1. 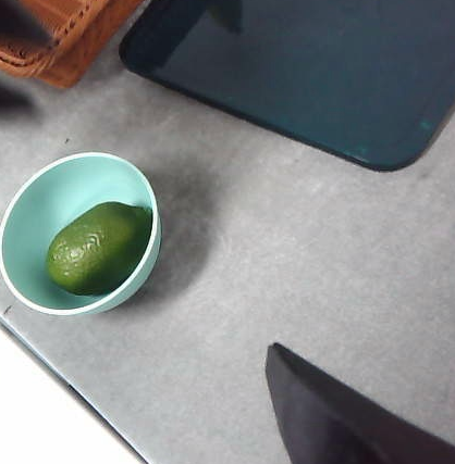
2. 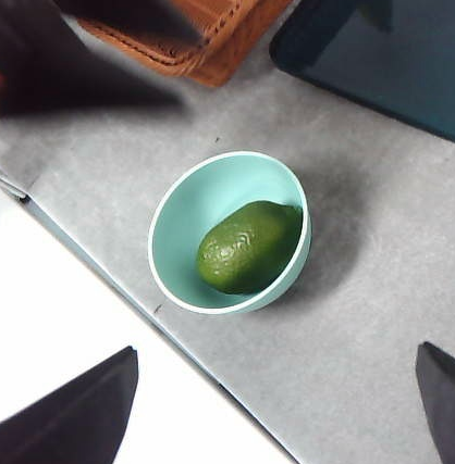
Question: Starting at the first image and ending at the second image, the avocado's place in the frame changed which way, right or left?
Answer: Right

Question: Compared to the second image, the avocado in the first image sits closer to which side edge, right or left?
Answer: Left

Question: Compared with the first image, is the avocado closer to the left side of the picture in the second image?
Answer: No

